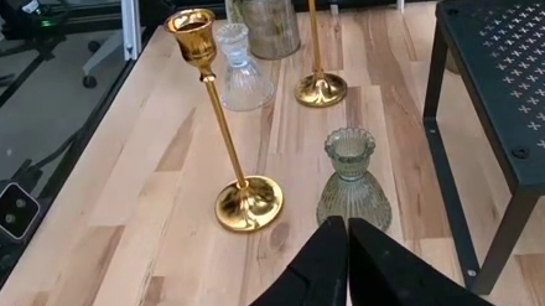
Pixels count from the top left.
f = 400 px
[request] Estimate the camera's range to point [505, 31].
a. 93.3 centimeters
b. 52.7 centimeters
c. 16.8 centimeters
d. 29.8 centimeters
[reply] d
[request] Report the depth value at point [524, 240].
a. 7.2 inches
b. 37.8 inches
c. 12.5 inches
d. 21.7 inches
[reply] c
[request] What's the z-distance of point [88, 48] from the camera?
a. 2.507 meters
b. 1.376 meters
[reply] a
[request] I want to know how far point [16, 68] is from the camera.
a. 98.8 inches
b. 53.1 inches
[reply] a
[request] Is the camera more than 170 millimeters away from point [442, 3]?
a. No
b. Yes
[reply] b
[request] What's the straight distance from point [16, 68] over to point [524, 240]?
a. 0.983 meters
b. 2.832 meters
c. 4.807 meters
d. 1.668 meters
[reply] b
